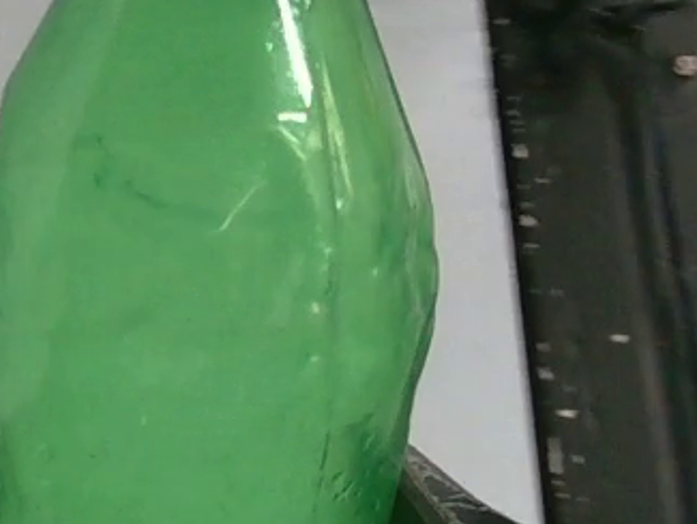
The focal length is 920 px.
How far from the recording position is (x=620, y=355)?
388 millimetres

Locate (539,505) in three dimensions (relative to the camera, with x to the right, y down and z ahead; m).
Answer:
(0.072, 0.095, 0.366)

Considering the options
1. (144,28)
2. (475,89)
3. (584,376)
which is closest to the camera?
(144,28)

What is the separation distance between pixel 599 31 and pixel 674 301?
5.13 inches

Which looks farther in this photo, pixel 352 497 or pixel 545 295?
pixel 545 295

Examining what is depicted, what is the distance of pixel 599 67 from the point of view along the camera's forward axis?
0.439 metres

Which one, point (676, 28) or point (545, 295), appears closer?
point (545, 295)

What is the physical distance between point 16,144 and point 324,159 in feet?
0.101

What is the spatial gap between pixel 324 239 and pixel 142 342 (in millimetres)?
21

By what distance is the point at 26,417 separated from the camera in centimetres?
9.1

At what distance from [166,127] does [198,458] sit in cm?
3.3

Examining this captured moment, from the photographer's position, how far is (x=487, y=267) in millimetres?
404

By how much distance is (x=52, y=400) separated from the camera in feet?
0.294

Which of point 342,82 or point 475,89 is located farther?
point 475,89

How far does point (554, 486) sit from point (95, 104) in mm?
317

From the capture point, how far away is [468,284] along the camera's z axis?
40.0 cm

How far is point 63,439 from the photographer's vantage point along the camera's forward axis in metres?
0.091

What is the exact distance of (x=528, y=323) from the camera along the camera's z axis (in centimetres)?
39.5

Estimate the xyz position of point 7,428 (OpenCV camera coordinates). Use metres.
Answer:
(-0.036, 0.018, 0.092)

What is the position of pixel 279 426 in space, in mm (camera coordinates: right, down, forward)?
(-7, 17, 94)

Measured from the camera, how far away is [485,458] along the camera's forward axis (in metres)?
0.372

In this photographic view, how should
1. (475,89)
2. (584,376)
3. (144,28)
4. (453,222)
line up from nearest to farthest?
(144,28), (584,376), (453,222), (475,89)
